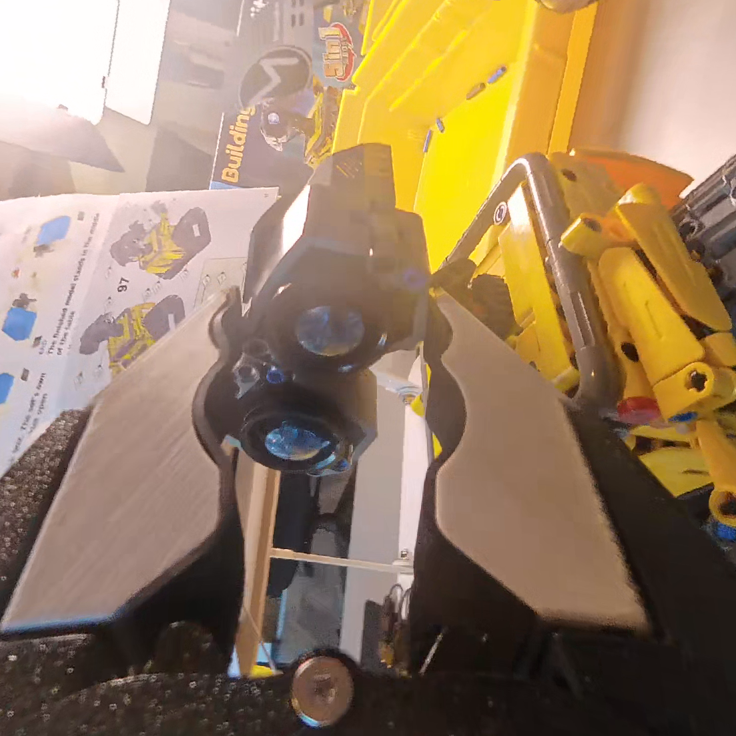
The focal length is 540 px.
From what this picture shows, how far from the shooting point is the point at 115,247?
0.382 metres

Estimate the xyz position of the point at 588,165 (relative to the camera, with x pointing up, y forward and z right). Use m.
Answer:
(0.059, 0.158, 0.063)

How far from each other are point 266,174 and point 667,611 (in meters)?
0.623

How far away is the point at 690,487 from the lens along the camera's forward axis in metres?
0.121

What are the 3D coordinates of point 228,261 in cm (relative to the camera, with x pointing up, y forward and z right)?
(7.5, 36.5, -9.8)

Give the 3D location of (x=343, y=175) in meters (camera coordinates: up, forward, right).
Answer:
(0.047, 0.130, -0.006)

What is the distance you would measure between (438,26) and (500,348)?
39.4 cm

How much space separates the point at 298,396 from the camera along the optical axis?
12.3 cm

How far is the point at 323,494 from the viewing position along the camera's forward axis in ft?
9.054

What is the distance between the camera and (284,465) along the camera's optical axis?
134 millimetres

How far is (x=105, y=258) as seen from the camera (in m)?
0.380

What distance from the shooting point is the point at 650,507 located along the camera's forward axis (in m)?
0.080

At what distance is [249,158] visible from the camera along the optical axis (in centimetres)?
60.6

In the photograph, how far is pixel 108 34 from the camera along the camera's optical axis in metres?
0.618

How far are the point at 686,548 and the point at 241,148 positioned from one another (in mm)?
625
